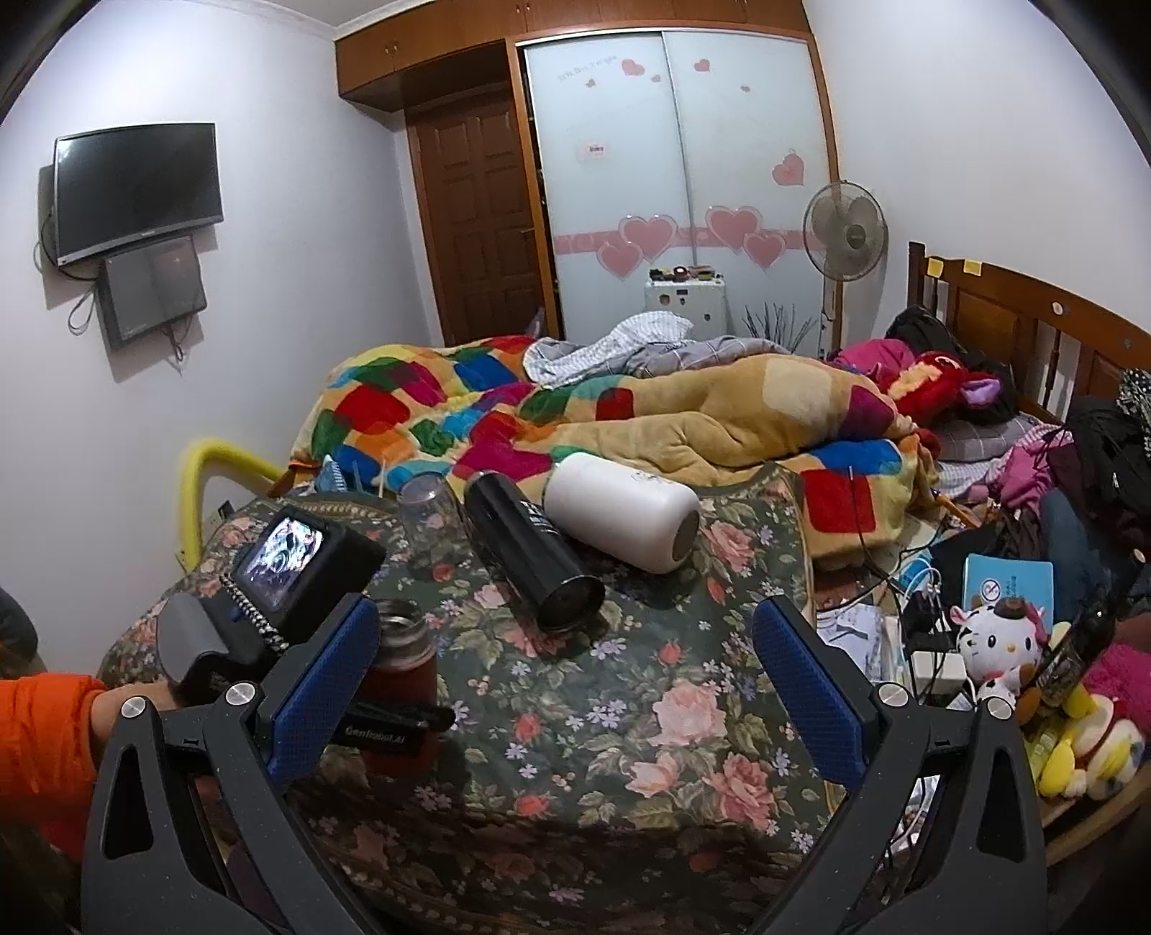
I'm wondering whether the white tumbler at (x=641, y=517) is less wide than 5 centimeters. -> No
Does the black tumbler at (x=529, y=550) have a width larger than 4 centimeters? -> Yes
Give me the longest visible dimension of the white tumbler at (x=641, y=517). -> 14.4 centimeters
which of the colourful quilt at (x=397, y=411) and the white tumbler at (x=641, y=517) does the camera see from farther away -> The colourful quilt
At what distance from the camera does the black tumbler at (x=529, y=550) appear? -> 36.3 centimeters
